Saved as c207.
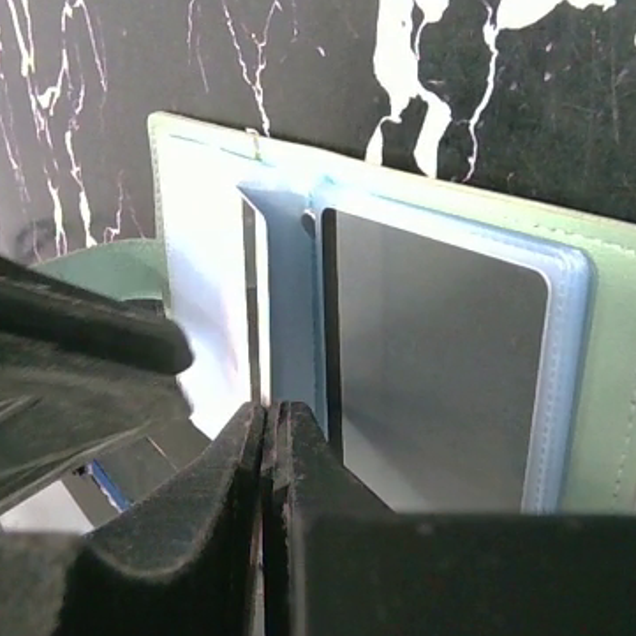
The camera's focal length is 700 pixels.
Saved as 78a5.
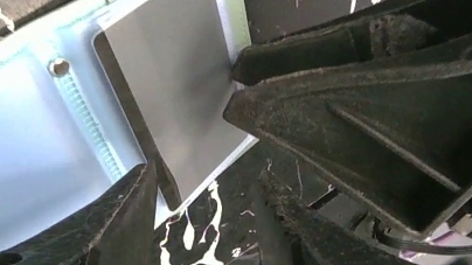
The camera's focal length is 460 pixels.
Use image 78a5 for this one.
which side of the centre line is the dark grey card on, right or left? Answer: left
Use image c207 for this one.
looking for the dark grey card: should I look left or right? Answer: right
